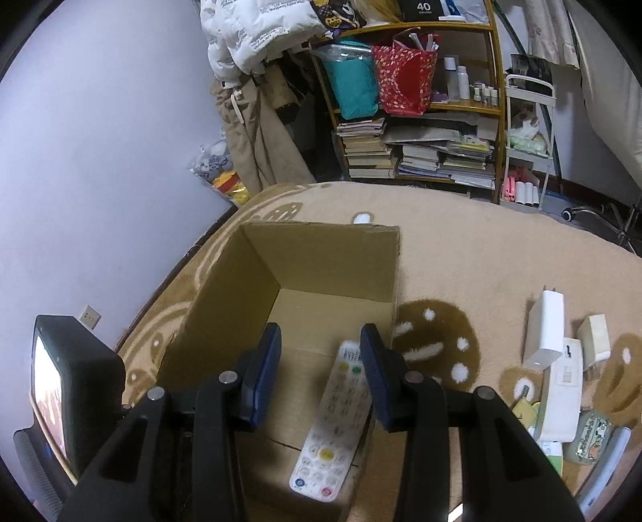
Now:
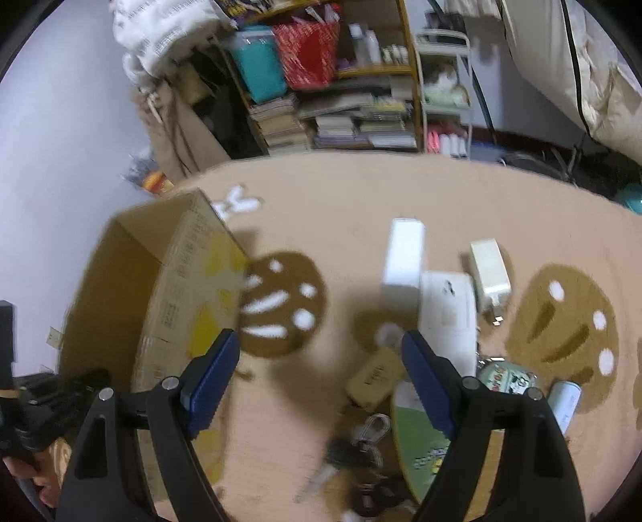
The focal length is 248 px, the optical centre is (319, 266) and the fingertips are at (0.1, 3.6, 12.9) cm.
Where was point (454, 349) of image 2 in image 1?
[568, 402]
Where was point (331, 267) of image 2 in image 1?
[481, 323]
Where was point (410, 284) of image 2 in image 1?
[557, 349]
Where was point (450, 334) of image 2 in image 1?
[567, 390]
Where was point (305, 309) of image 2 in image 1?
[459, 362]
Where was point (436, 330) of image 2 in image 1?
[559, 386]
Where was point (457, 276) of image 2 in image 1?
[573, 342]
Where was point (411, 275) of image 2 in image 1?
[558, 342]
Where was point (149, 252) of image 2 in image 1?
[271, 272]
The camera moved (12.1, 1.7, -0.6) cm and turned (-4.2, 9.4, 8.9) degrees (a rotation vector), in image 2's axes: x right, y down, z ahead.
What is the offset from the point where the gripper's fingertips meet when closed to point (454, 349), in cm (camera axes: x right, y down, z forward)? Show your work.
Match in image 1: (568, 402)
Lens distortion: too large to triangulate
Depth by eye ≈ 15.6 cm
Right of the camera ≈ 10.0 cm
Down from the camera ≈ 6.1 cm
Offset = (right, down, depth) - fingertips = (10.0, 6.1, 15.6) - (0.1, 3.6, 12.9) = (9.9, 2.5, 2.7) cm
Between the fingers? no
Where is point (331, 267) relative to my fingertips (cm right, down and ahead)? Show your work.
Match in image 1: (481, 323)
Lens distortion: too large to triangulate
Depth by eye ≈ 23.8 cm
Right of the camera = (x - centre x) * depth / focal length = (331 - 319) * 23.8 / 248 = 1.2 cm
Down from the camera = (y - centre y) * depth / focal length = (267 - 266) * 23.8 / 248 = 0.1 cm
Offset = (right, down, depth) - fingertips = (1.2, 0.1, 23.8) - (0.1, 3.6, 12.9) = (1.1, -3.5, 10.9) cm
Between the fingers? no
